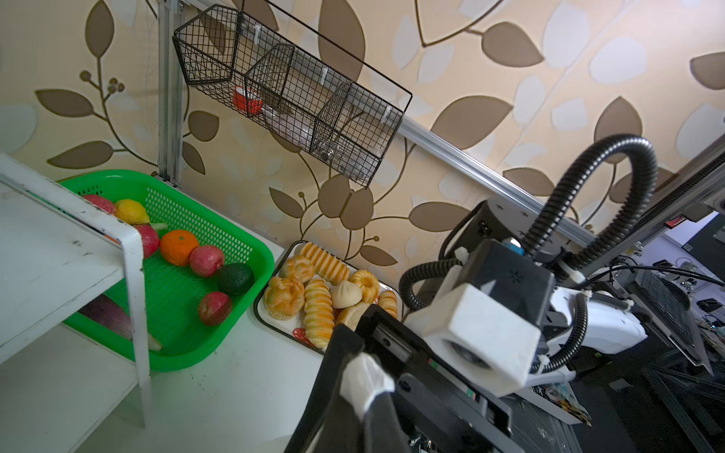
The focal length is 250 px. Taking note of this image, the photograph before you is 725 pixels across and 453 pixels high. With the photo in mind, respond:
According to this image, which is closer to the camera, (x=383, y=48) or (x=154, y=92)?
(x=383, y=48)

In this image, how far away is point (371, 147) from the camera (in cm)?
53.8

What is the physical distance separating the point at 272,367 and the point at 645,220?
30.47 inches

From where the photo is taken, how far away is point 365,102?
0.498 m

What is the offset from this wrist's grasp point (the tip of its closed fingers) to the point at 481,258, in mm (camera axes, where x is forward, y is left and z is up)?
(8, -49, 39)

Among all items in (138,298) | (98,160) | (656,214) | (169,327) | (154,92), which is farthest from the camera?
(154,92)

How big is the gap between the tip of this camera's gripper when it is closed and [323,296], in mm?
496

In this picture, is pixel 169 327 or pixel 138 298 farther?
pixel 169 327

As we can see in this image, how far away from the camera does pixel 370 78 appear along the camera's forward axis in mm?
497

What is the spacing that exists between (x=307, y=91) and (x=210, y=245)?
0.355 m

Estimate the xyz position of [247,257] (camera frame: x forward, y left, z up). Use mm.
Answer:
(540, 245, -63)

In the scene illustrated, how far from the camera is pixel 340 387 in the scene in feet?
0.248

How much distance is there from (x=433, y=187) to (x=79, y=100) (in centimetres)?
69.3

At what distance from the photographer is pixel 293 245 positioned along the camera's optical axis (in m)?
0.677

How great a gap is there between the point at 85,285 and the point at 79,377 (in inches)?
6.91

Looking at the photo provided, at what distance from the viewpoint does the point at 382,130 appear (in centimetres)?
51.6

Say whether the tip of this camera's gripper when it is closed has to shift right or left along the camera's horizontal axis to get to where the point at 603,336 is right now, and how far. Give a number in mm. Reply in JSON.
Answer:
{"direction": "right", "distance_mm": 280}

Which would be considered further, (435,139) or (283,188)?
(283,188)

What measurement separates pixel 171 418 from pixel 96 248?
337mm

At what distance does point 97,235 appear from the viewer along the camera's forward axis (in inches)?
6.68

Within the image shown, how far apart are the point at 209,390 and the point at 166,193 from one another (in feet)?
1.203

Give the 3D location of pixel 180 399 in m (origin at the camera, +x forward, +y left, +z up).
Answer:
(0.386, 0.278, -0.248)

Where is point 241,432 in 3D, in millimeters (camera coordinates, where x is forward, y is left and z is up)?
(391, 188, -299)

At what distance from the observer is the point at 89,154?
1.646 ft

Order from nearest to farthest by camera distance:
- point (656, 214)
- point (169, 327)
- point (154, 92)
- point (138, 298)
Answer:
1. point (138, 298)
2. point (169, 327)
3. point (656, 214)
4. point (154, 92)

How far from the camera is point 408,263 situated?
712mm

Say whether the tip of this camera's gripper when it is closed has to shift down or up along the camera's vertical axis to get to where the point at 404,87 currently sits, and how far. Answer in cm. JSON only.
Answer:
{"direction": "up", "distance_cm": 30.8}
